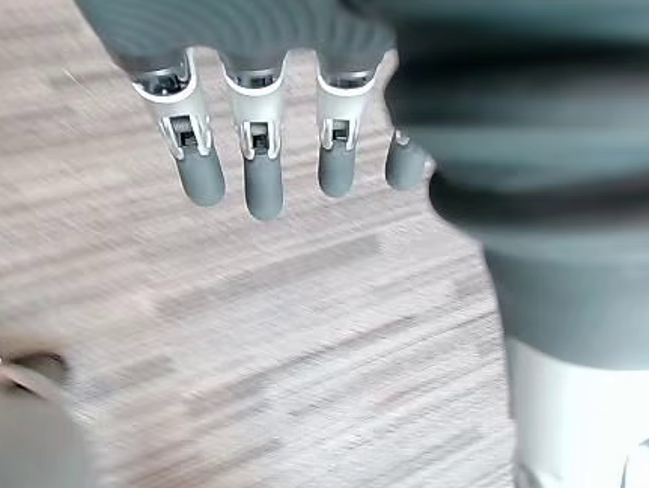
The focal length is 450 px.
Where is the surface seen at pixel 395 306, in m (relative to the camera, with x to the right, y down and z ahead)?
(0.105, 0.093, 0.679)

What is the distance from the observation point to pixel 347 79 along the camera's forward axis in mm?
128

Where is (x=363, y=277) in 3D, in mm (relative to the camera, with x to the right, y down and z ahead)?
(56, 49, 659)

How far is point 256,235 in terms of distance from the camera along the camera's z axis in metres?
0.591

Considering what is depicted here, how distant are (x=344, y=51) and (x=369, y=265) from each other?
0.581m

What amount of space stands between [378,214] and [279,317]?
21.5 centimetres

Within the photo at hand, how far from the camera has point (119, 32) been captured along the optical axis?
0.080 m

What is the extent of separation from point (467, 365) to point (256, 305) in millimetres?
362

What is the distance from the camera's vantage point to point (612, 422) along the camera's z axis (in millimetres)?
64

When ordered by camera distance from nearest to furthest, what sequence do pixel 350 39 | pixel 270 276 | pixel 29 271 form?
pixel 350 39, pixel 29 271, pixel 270 276

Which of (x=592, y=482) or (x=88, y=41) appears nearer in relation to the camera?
(x=592, y=482)

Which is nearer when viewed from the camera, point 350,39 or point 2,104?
point 350,39

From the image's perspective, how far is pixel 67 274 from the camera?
19.35 inches

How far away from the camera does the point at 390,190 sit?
2.273ft

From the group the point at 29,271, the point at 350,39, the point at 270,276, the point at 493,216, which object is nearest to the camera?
the point at 493,216

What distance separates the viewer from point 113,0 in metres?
0.071

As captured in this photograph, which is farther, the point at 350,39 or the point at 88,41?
the point at 88,41

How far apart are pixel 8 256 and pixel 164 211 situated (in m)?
0.175

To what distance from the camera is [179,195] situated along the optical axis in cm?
55.1

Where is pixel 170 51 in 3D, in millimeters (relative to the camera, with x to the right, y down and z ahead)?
(-30, -37, 88)

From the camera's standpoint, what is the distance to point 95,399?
0.494 metres

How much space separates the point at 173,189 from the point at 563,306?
539 millimetres

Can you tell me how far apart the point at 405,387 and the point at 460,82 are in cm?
67.3
